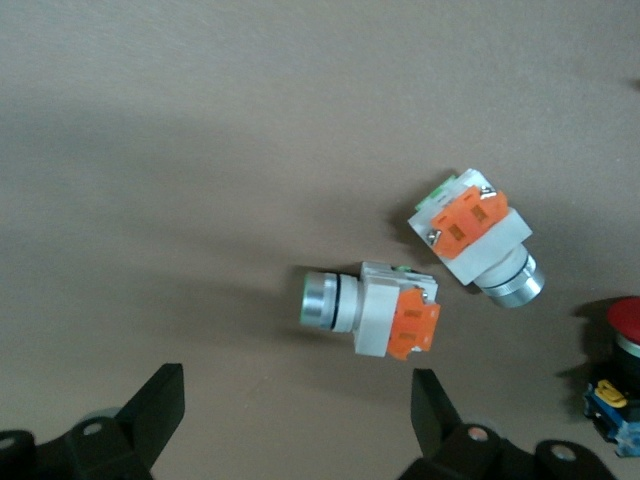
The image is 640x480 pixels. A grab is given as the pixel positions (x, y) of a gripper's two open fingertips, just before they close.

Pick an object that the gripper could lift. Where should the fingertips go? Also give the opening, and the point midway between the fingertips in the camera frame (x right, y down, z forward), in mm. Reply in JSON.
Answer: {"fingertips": [[426, 166], [504, 309]], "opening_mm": 85, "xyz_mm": [70, -1, 186]}

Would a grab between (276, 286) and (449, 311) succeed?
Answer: Yes

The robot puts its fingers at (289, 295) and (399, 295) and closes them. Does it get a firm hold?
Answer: No

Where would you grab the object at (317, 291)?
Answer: [[351, 350], [380, 242]]

